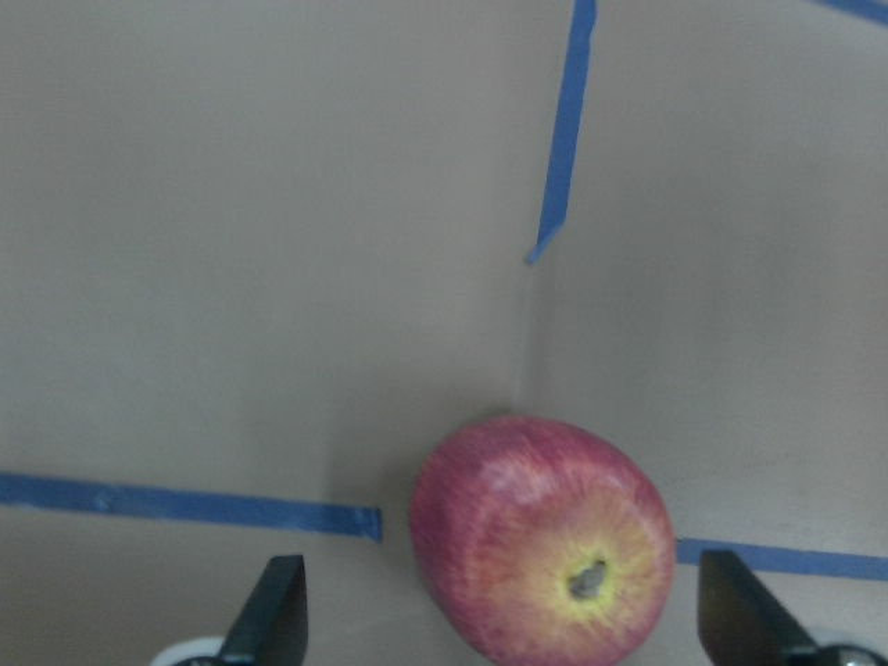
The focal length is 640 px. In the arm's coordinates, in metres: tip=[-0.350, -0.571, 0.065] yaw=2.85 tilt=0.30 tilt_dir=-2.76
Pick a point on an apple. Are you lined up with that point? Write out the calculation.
Apple: at (541, 541)
Spot straight below the gripper: (483, 553)
Gap right in the picture ≈ 0.015 m
Gap up in the picture ≈ 0.003 m
Picture right, in the arm's axes = (cos(yaw), sin(yaw)) = (cos(2.85), sin(2.85)) = (-0.958, 0.287)
Picture up, in the arm's axes = (-sin(yaw), cos(yaw)) = (-0.287, -0.958)
Move = gap right · picture right + gap up · picture up = 0.015 · (-0.958, 0.287) + 0.003 · (-0.287, -0.958) = (-0.015, 0.001) m
Goal = tip + move = (-0.350, -0.571) + (-0.015, 0.001) = (-0.365, -0.570) m
Distance to move = √((-0.015)² + 0.001²) = 0.015 m
Lined up (within 0.02 m)? 0.015 < 0.02, so yes
